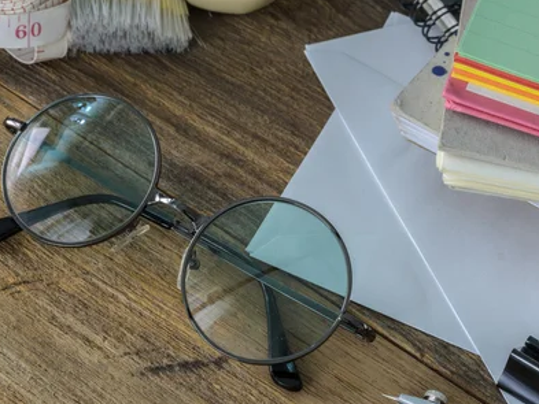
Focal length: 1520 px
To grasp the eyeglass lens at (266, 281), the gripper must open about 1.9 in.
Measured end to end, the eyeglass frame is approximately 4.8 in.
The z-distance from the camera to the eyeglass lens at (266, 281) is 17.8 in.
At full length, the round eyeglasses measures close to 4.9 in.
